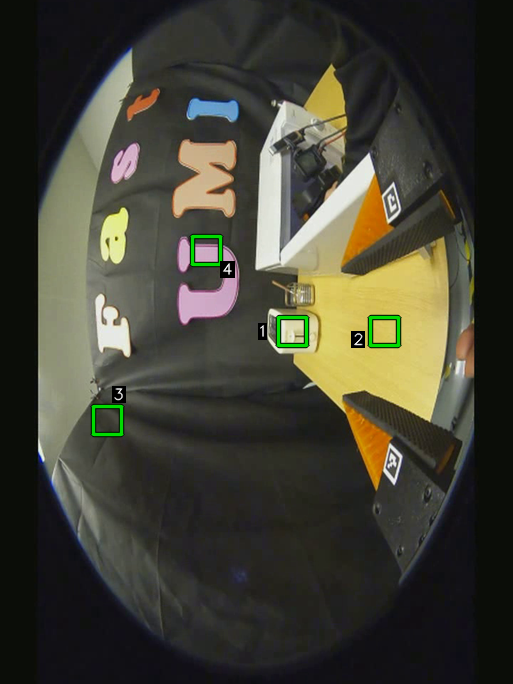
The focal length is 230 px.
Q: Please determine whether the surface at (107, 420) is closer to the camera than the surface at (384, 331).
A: no
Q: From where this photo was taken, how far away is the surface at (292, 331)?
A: 25.8 in
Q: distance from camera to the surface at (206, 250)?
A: 29.5 in
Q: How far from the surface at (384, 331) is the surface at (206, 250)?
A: 27.0 in
